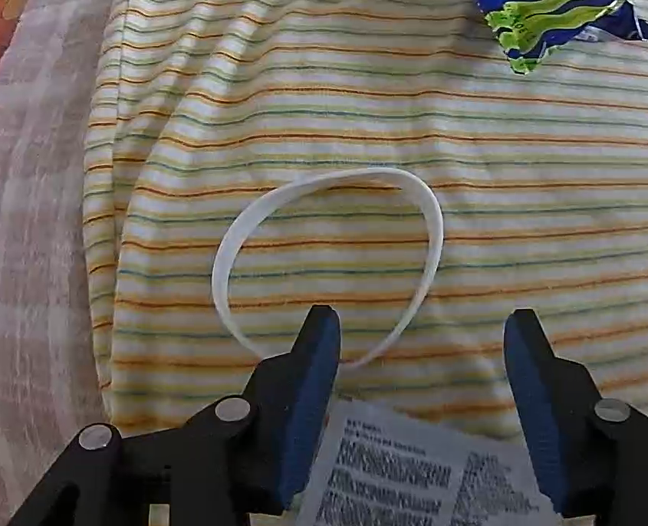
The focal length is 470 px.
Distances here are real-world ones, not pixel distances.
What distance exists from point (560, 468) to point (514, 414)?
0.072 metres

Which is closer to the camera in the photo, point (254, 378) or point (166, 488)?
point (166, 488)

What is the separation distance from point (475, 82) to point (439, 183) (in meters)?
0.046

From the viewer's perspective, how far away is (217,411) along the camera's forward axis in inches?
3.40

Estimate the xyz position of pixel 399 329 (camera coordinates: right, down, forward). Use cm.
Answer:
(2.2, 2.0, 13.9)

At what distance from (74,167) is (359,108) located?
0.111m

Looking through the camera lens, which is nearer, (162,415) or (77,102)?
(162,415)

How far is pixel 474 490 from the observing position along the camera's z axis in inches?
4.98

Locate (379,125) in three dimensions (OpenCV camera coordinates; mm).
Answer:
(18, -47, 157)

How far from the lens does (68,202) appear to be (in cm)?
15.7

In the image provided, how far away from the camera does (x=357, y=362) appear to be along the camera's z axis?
5.43 inches

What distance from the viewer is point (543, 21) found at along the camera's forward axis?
0.490ft

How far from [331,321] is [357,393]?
3.0cm

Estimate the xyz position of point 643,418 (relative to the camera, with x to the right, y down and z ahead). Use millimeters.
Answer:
(53, 29, 65)

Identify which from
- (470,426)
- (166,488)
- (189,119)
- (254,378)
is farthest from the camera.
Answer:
(189,119)

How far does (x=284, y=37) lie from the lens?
0.548ft

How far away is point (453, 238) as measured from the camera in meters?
0.146

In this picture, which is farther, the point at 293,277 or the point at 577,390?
the point at 293,277

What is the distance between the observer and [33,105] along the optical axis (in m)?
0.173

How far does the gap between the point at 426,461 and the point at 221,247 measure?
0.090 metres

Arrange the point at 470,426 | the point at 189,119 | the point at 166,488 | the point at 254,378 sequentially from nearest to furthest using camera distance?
the point at 166,488, the point at 254,378, the point at 470,426, the point at 189,119

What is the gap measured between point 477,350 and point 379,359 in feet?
0.097

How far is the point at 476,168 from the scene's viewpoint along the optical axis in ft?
0.498
